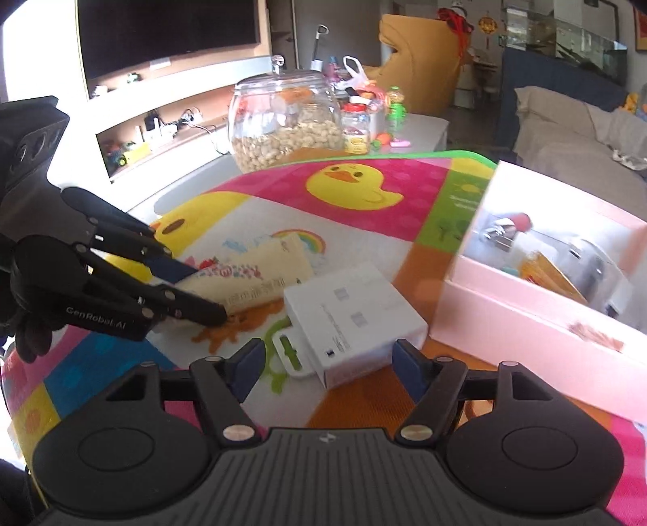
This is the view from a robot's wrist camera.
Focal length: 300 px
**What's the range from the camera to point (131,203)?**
1628mm.

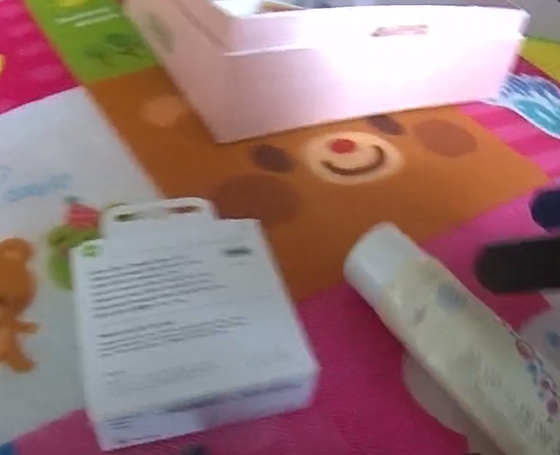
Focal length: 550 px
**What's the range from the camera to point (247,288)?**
176mm.

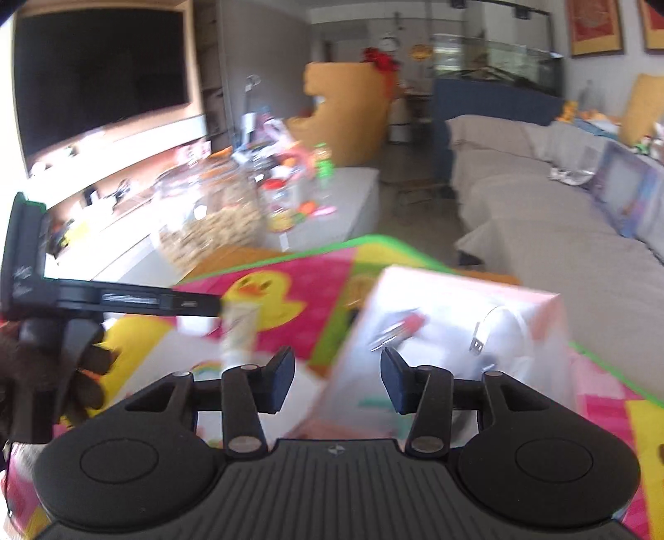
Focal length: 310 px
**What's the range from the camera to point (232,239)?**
632mm.

